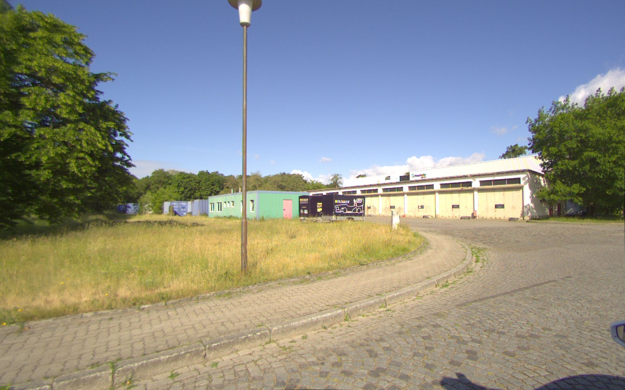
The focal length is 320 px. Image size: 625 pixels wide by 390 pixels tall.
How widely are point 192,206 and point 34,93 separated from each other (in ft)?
122

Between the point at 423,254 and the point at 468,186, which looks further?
the point at 468,186

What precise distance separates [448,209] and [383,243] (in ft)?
129

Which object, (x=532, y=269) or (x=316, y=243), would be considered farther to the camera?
(x=316, y=243)

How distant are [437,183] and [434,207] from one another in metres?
3.39

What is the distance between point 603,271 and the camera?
727 cm

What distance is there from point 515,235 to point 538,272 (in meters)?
9.72

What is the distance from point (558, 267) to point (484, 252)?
9.33 ft

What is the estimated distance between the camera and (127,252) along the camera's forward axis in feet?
27.6

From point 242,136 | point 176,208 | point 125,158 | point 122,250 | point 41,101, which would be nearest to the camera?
point 242,136

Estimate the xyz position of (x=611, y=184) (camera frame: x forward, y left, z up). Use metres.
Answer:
(29.31, -27.14, 1.12)

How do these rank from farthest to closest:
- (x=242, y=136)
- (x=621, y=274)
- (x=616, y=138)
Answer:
(x=616, y=138), (x=621, y=274), (x=242, y=136)

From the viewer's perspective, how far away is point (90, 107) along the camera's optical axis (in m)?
15.0

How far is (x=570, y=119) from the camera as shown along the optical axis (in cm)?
3210

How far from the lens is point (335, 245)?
894 centimetres

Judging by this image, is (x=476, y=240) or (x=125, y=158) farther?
(x=125, y=158)

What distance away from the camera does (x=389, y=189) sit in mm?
54480

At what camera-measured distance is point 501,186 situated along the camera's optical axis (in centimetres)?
3919

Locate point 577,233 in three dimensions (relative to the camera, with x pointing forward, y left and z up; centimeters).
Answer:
(1670, -1367, -181)

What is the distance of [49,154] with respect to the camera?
12.1 metres

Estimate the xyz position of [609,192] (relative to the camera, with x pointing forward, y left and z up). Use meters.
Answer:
(34.69, -31.85, 0.48)

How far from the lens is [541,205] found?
38.8m

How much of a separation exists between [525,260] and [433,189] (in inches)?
1587
